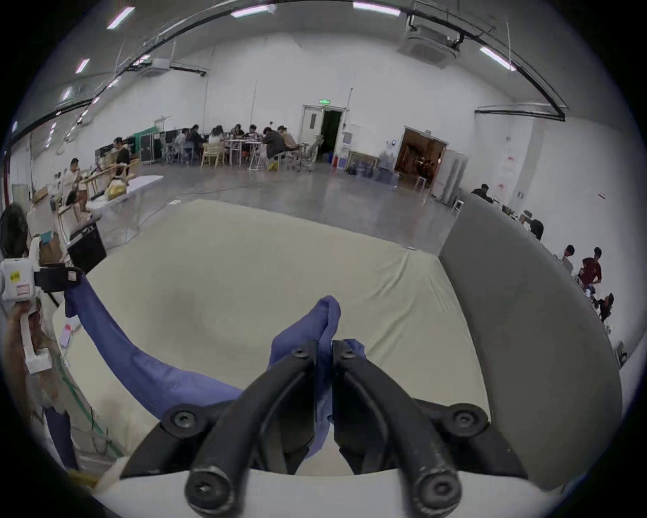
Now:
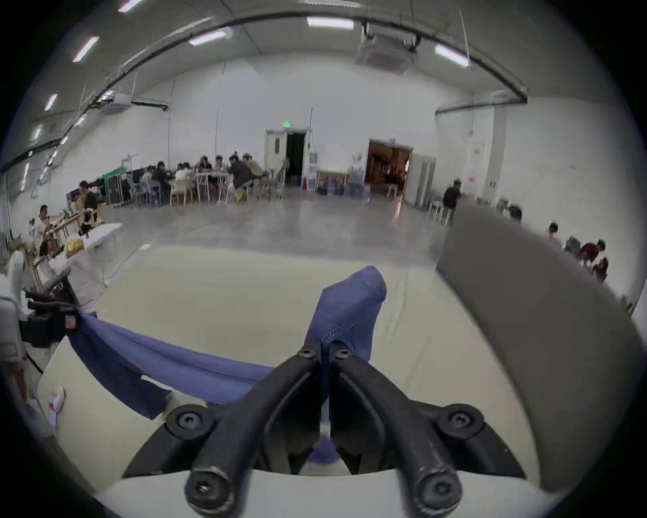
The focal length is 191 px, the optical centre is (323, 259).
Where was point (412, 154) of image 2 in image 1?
[445, 149]
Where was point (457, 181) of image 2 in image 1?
[485, 184]
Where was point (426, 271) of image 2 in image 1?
[427, 257]
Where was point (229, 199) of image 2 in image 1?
[260, 167]
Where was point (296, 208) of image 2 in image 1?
[323, 184]
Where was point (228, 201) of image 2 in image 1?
[259, 169]
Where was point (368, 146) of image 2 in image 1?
[403, 133]
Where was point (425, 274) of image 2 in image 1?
[426, 259]
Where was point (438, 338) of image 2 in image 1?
[425, 308]
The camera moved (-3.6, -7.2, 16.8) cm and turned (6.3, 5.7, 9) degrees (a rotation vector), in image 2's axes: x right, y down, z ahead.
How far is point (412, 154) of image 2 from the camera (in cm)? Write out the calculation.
Same point in image 1: (445, 149)
Lens distortion: too large to triangulate
Estimated depth ≈ 562.5 cm
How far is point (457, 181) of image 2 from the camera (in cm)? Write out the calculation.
Same point in image 1: (485, 184)
Lens distortion: too large to triangulate
Estimated depth ≈ 397.9 cm
